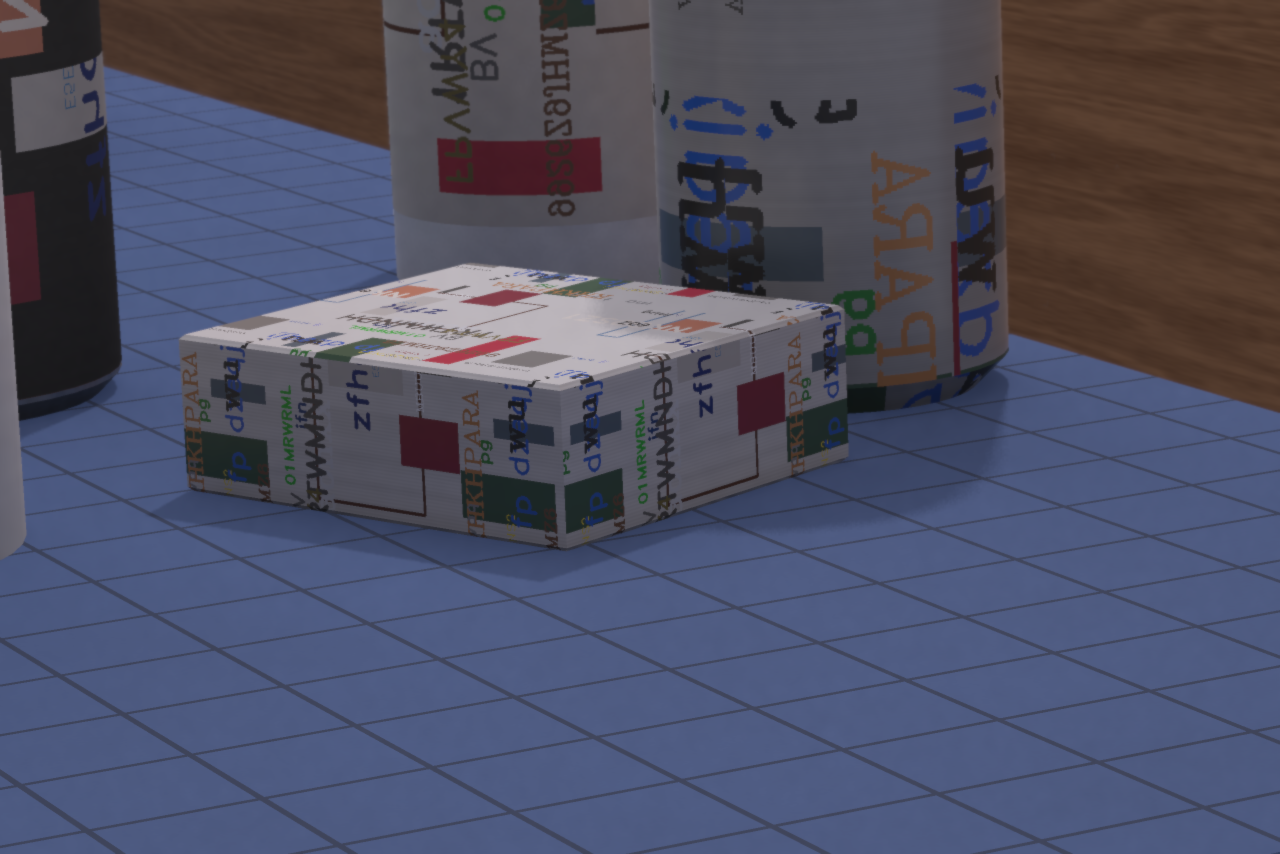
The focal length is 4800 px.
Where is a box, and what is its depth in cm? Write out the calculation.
Pixel: (515, 402)
Endpoints: (180, 367), (847, 444)
Size in the image = sqrt((847 - 180)^2 + (444 - 367)^2) = 671 px
Real size ≈ 11.7 cm
Distance = focal length * real size / size in the image = 4800 * 11.7 / 671 = 83.7 cm
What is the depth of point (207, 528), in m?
0.813
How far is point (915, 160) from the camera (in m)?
0.869
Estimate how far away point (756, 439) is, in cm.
82.3
